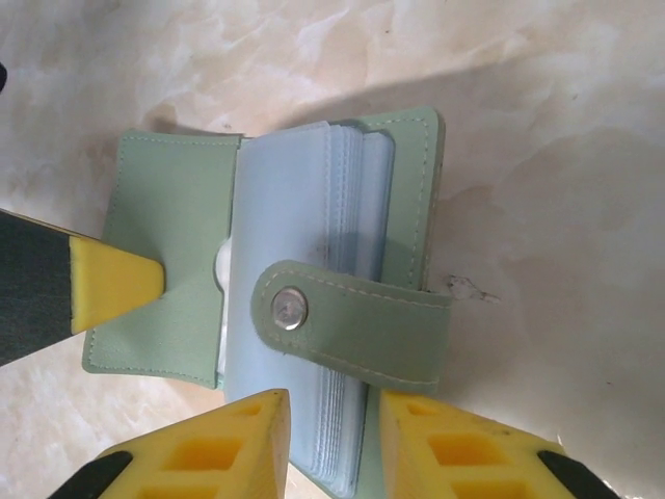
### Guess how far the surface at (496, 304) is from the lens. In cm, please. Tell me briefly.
11.7 cm or so.

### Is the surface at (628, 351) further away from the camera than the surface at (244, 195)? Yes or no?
No

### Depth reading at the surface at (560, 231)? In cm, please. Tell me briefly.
About 10.9 cm from the camera.

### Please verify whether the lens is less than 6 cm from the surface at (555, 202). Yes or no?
No

